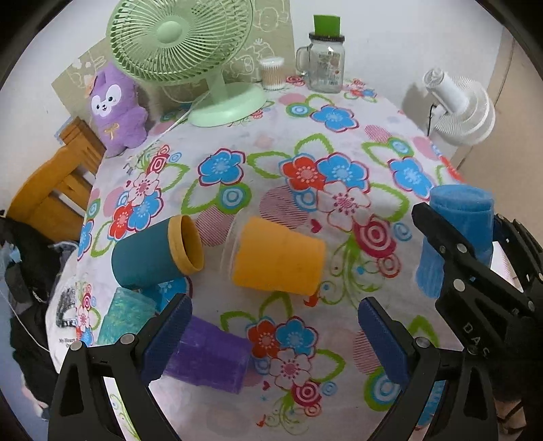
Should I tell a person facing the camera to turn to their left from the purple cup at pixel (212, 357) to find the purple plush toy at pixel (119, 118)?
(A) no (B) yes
A
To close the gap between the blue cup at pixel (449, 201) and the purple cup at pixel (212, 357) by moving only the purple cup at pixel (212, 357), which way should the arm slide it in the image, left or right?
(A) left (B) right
B
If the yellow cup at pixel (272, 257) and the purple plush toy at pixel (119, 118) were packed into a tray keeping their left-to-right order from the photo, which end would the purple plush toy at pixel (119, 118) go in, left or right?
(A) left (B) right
A
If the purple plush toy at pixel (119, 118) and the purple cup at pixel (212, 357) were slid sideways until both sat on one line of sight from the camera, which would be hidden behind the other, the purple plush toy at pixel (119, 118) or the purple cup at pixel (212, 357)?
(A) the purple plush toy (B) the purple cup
A
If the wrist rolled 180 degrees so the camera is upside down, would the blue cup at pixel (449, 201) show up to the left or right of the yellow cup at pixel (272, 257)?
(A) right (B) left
B
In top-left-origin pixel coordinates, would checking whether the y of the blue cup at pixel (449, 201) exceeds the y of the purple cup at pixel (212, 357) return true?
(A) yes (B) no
B
